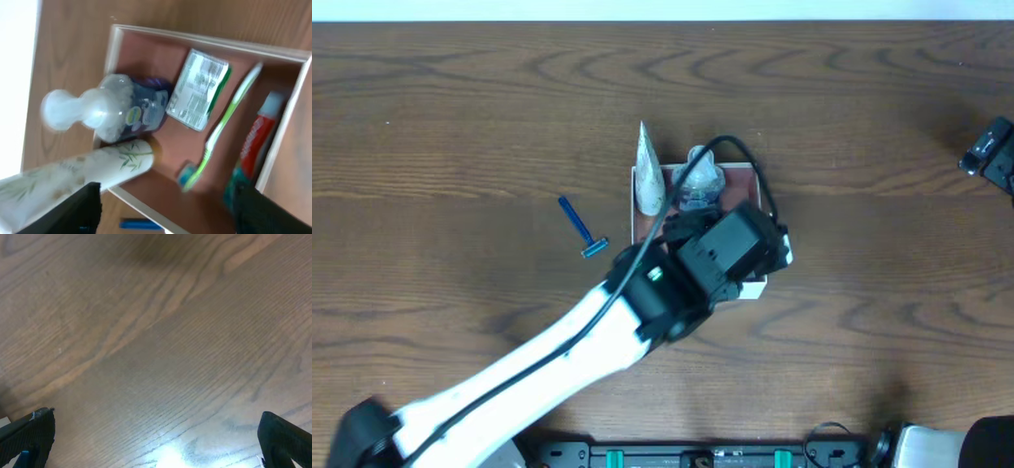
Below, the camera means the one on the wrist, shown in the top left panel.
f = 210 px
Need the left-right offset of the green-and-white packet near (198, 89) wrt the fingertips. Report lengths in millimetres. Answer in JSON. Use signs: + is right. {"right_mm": 44}
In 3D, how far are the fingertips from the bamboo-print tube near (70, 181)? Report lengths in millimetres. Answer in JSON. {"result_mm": 129}
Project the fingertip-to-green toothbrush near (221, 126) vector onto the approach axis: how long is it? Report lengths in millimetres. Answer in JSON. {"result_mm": 157}
